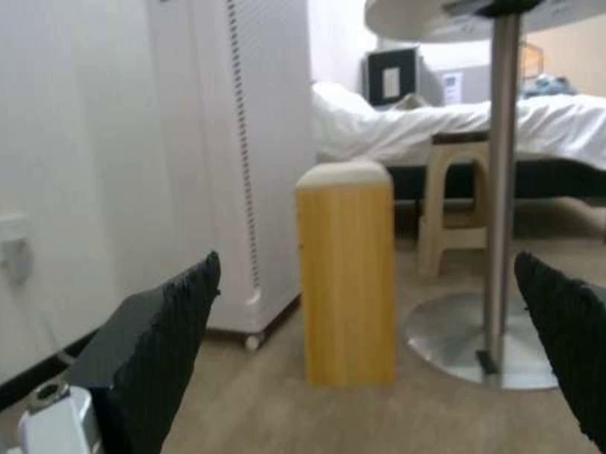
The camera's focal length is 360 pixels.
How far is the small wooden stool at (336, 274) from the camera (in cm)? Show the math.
Physical span ≈ 23.2 cm
Opposite edges: (302, 276), (394, 271)
Span in the image = √((394 − 302)² + (276 − 271)²) = 92 px
Distance from the camera = focal length × physical span ÷ span in the image = 360 × 23.2 ÷ 92 = 90.8 cm
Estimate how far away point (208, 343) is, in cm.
120.9
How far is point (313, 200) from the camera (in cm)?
87.5
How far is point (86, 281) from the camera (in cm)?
117.6
